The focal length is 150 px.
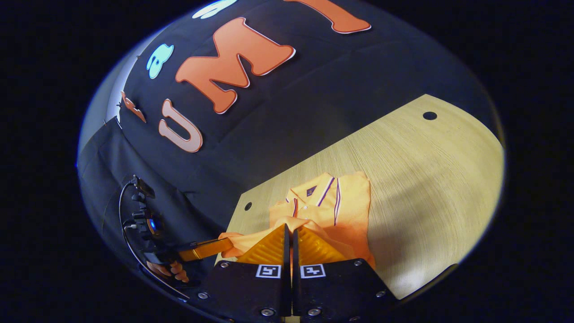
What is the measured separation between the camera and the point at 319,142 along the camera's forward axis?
0.524m

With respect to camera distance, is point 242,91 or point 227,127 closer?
point 242,91

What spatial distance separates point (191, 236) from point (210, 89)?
1059 millimetres

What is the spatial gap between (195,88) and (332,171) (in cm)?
57.9

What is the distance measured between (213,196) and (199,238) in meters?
0.461

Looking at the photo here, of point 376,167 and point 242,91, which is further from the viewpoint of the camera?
point 242,91

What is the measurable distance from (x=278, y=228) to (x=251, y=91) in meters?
0.437

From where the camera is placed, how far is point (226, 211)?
77.8cm

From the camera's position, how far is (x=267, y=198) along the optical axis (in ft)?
1.782

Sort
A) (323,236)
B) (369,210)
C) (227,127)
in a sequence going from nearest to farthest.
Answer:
(323,236), (369,210), (227,127)

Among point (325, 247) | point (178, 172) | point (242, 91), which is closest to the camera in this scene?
point (325, 247)

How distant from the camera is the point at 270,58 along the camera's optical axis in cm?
30.4

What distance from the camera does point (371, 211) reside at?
0.238m

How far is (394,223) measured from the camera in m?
0.184

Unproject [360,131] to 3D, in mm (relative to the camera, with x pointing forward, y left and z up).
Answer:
(459, -263, 139)

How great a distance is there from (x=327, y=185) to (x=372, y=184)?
12.5cm

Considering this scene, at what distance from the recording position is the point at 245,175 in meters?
0.688

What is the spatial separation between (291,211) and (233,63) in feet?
1.770

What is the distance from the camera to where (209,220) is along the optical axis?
765 mm

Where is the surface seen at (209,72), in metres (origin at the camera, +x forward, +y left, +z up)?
(0.325, 0.260, 0.350)

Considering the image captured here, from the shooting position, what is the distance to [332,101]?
0.399 m

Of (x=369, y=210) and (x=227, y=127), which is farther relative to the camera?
(x=227, y=127)

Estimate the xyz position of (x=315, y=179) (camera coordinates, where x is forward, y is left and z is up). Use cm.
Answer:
(42.8, -8.4, -4.6)
